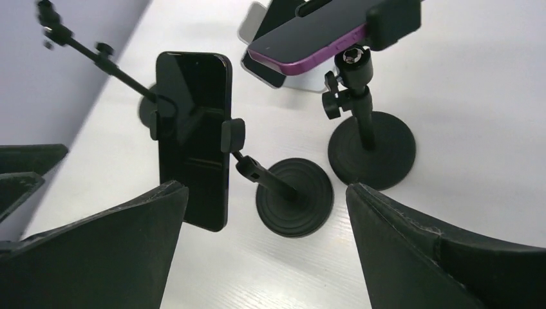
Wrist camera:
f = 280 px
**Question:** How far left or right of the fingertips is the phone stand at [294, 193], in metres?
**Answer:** 0.034 metres to the right.

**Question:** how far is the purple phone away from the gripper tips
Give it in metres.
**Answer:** Roughly 0.092 metres.

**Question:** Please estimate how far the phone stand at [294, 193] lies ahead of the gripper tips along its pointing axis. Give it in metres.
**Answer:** Roughly 0.119 metres.

